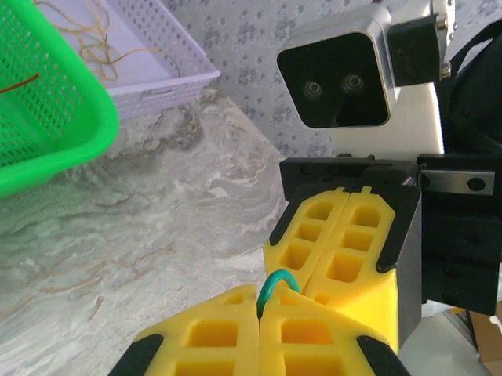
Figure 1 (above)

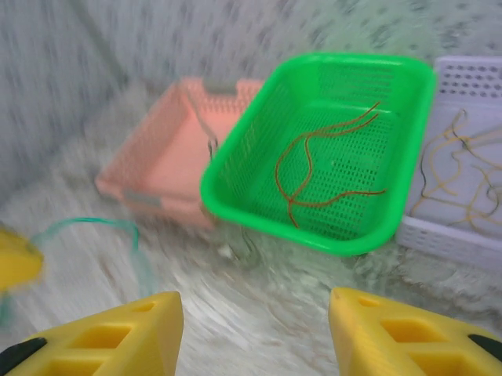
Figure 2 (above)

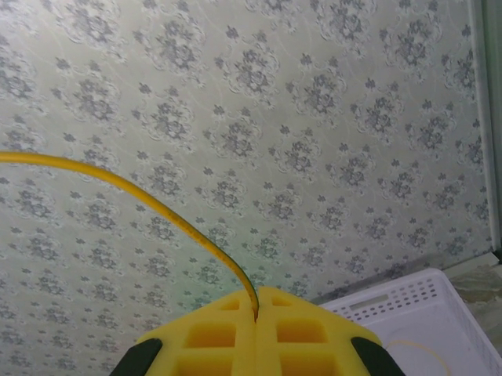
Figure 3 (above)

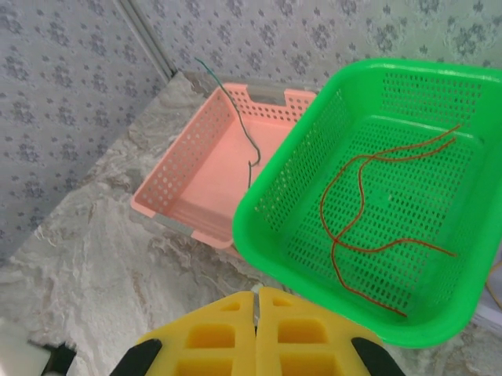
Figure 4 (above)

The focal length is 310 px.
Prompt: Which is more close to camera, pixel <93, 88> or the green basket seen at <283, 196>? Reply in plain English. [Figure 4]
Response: The green basket seen at <283, 196> is nearer.

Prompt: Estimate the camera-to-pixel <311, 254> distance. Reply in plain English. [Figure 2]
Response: It's about 17.1 inches away.

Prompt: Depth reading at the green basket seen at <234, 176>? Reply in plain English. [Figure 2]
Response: 19.1 inches, roughly.

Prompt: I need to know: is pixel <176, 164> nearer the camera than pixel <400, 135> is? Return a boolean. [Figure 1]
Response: false

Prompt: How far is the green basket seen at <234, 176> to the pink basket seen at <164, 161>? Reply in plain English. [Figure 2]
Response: Somewhere around 8.3 inches.

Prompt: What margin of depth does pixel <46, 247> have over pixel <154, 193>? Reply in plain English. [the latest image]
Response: My estimate is 3.6 inches.

